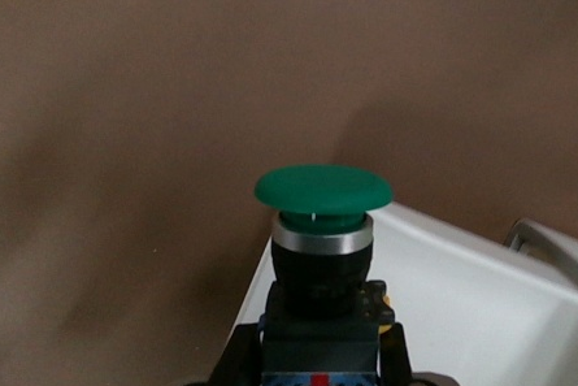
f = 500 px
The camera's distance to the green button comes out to 5.1 inches.
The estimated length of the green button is 1.4 inches.
